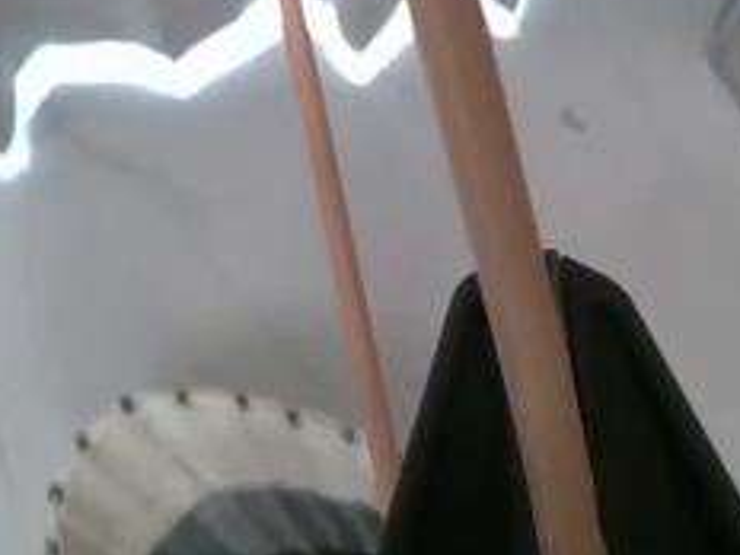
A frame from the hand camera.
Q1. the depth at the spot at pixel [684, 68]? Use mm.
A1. The camera is 1282 mm from the spot at pixel [684, 68].

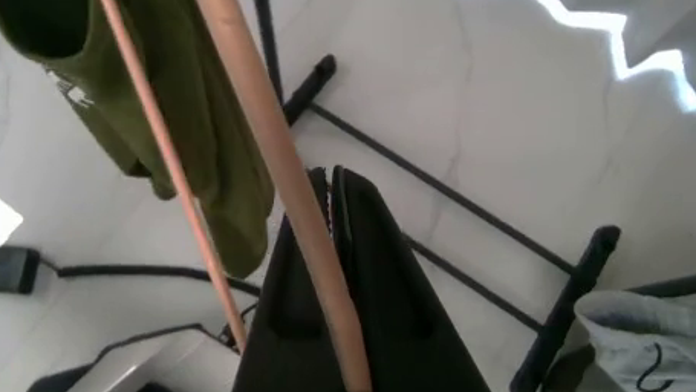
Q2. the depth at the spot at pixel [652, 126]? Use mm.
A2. The camera is 1216 mm from the spot at pixel [652, 126].

